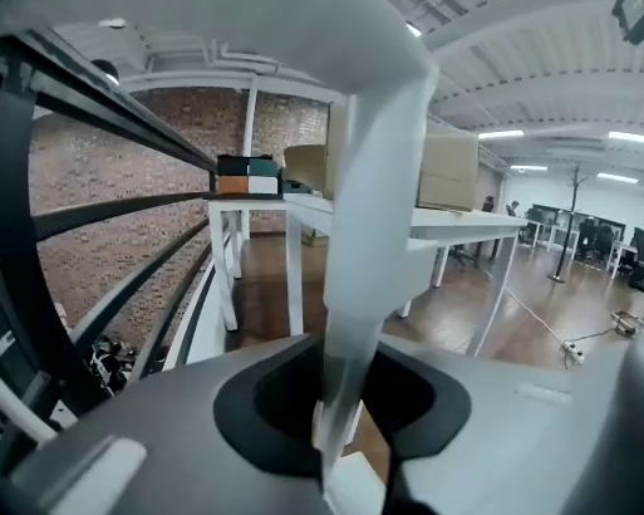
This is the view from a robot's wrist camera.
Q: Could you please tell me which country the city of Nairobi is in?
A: Kenya
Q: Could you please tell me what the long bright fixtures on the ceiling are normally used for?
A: Lighting the room
Q: Range to the cardboard box @ (x=445, y=172)?
A: 22.5 cm.
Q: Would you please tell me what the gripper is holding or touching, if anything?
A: A pale, smooth, post-like object appears to be between the gripper's dark jaws, though it isn't clear what it is.
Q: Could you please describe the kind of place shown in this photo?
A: It looks like a large indoor workspace or office with tables and ceiling lights.
Q: distance camera the wooden floor @ (x=458, y=317)
A: 116.0 cm.
